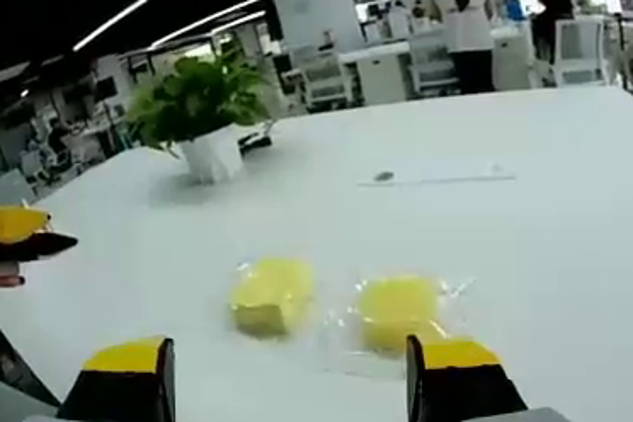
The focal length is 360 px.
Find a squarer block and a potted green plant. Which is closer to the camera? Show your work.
Squarer block: at (273, 293), depth ≈ 37.9 cm
Potted green plant: at (198, 113), depth ≈ 79.7 cm
Comparison: 37.9 < 79.7
Closer to the camera: squarer block
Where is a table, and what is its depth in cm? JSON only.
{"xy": [594, 223], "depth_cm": 33.9}
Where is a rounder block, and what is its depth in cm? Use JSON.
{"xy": [399, 308], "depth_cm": 30.5}
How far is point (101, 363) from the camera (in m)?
0.08
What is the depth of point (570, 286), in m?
0.28
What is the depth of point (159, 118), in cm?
83.8
